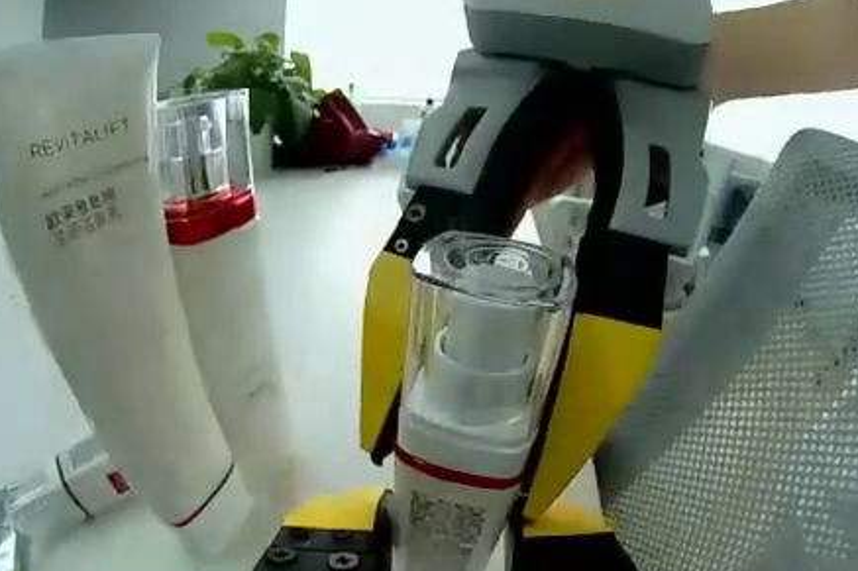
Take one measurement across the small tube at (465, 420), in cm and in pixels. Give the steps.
Physical size ≈ 2.6 cm
Edges: (399, 414), (539, 427)
Apparent size = √((539 - 399)² + (427 - 414)²) = 141 px
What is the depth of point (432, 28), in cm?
190.4
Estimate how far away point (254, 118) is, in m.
0.725
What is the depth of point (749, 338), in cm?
14.7
